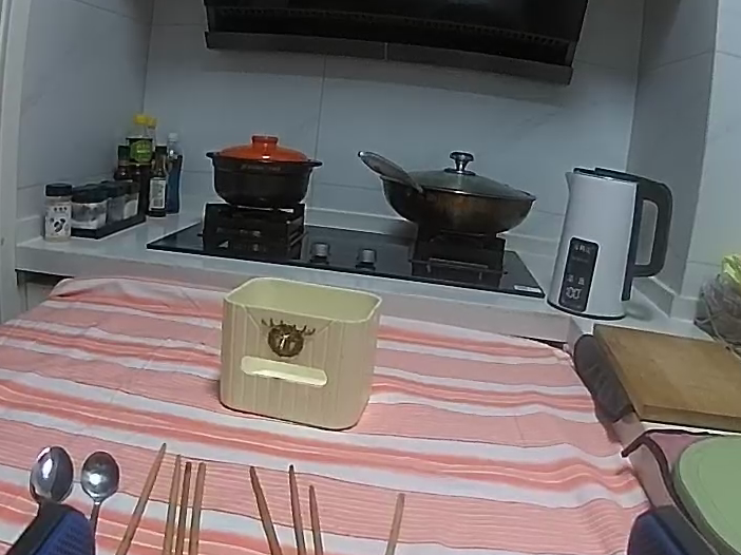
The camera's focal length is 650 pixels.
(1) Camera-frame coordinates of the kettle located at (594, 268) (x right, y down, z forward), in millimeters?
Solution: (389, -75, 1015)
